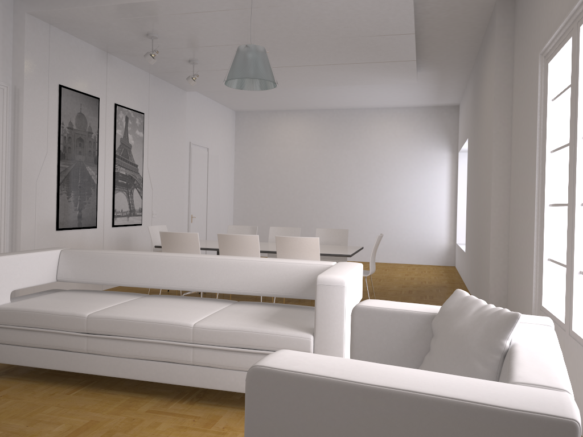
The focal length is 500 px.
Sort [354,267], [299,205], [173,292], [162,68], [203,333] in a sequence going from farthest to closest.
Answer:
[299,205], [162,68], [173,292], [354,267], [203,333]

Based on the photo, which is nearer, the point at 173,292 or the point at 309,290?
the point at 309,290

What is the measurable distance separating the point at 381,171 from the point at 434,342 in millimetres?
9713

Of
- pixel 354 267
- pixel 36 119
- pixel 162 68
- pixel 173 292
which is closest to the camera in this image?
pixel 354 267

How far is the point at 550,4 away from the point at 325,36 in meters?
2.89

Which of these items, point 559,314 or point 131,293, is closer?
point 559,314

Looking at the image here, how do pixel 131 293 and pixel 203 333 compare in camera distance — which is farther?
pixel 131 293

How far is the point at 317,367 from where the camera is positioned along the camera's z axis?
4.26ft

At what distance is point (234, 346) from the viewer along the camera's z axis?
9.90ft

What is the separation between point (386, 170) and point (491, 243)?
609 centimetres

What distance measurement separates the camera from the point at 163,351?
10.3ft

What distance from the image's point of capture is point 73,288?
255 inches

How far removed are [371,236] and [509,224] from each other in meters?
6.14

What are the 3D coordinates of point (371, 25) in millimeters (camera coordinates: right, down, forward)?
(914, -2081, 5767)

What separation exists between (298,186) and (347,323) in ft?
29.8

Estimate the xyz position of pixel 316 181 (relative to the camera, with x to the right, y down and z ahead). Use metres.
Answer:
(0.59, -0.62, 11.78)

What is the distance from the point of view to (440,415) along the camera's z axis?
112 cm

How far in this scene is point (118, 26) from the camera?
235 inches

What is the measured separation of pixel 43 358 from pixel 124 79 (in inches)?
200

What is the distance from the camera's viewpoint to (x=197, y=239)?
559 cm

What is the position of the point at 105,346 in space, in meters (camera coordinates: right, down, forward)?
(-1.20, 0.89, 3.24)

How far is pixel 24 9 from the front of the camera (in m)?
5.59

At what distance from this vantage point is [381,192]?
11408 mm
